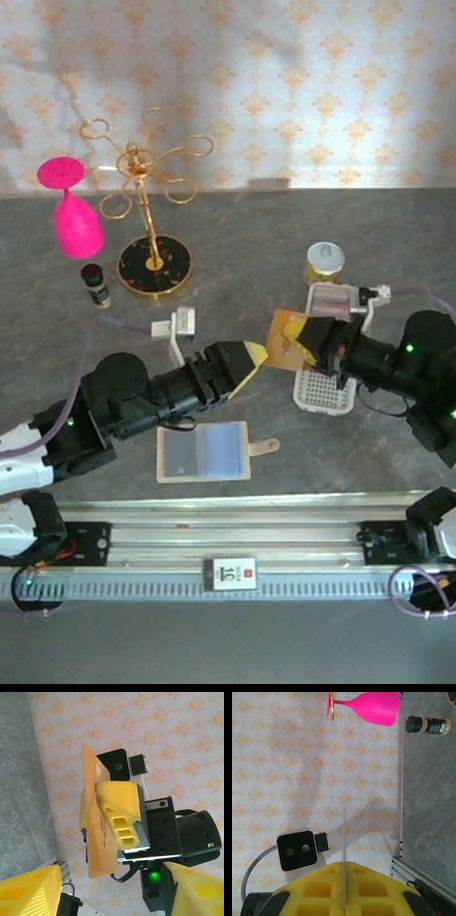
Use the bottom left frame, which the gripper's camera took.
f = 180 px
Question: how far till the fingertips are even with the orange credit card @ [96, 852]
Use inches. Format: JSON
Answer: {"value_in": 0.7}

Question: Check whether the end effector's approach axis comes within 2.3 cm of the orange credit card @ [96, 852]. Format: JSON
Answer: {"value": true}

